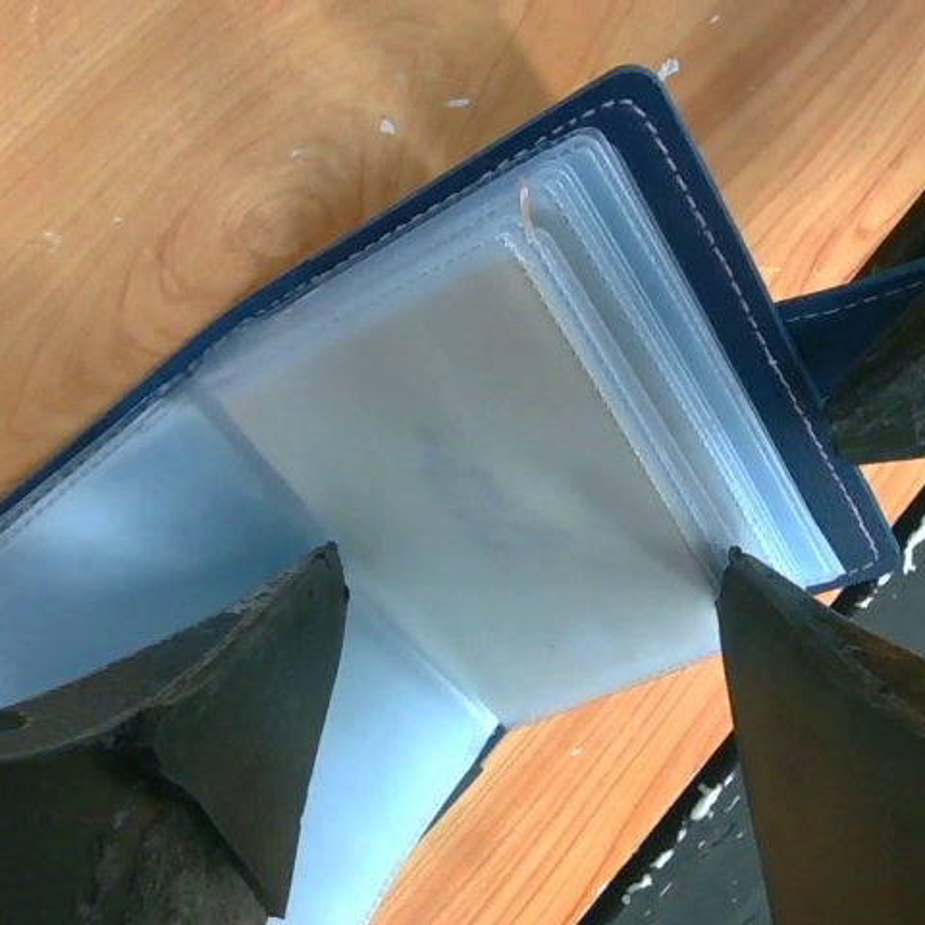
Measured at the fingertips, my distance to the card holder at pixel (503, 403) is 36mm.
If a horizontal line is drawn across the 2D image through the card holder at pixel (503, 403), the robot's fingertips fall below it.
